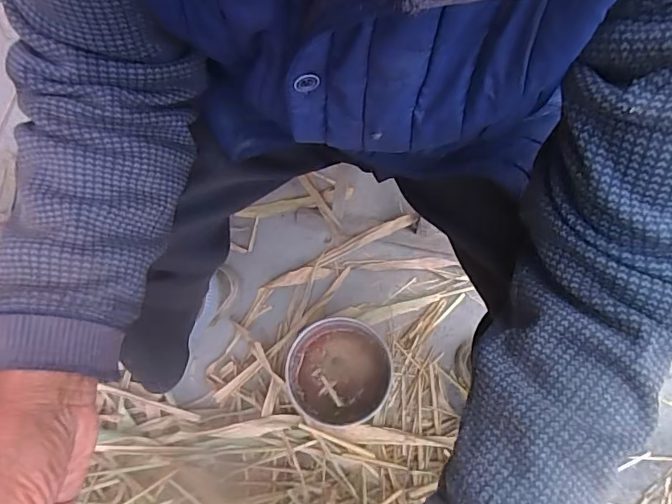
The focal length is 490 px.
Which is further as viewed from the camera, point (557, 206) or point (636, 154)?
point (557, 206)

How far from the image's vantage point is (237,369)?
0.80 m

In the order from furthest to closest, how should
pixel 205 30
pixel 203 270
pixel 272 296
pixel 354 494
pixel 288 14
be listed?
pixel 272 296 > pixel 354 494 > pixel 203 270 > pixel 205 30 > pixel 288 14

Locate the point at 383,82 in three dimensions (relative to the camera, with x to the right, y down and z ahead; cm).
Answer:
(2.6, -9.1, 26.0)

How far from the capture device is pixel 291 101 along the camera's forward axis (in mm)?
305

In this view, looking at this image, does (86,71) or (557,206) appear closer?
(557,206)

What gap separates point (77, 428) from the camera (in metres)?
0.29

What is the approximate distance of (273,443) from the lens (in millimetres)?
753

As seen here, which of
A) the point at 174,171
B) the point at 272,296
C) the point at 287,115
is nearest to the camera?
the point at 287,115

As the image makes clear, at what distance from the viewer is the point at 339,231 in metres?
0.87

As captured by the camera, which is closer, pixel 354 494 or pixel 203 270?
pixel 203 270

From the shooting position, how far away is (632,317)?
251mm

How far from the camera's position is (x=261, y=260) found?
0.88m

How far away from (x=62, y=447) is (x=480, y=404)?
0.771 ft

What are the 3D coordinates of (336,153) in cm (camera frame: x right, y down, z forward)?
(0.1, -11.2, 55.2)

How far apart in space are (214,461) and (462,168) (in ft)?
1.89

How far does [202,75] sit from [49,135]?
0.371 ft

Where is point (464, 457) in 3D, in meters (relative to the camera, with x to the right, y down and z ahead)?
(0.072, 0.113, 0.267)

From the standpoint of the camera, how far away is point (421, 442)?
0.74 metres

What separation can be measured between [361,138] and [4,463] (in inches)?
10.44

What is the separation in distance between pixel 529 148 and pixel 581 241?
0.16 metres

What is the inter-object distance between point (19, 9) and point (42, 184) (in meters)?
0.11

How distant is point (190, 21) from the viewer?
276 millimetres
